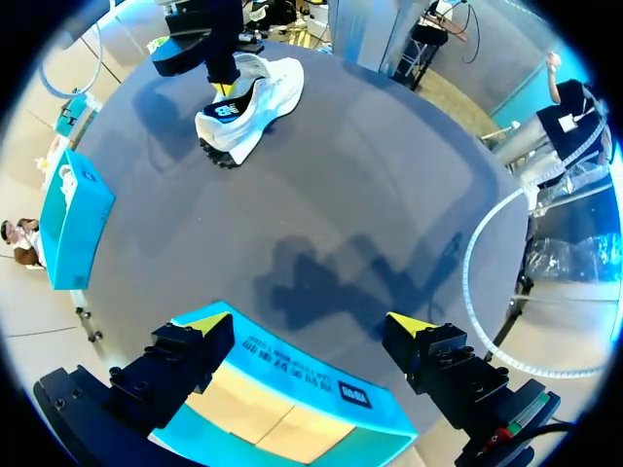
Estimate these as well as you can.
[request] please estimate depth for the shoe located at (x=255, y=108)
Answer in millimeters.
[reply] about 281 mm
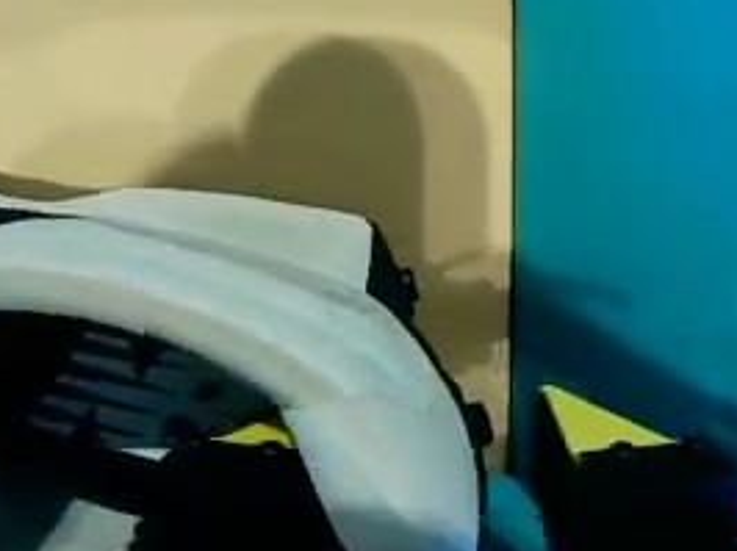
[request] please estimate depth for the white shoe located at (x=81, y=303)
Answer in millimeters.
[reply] about 78 mm
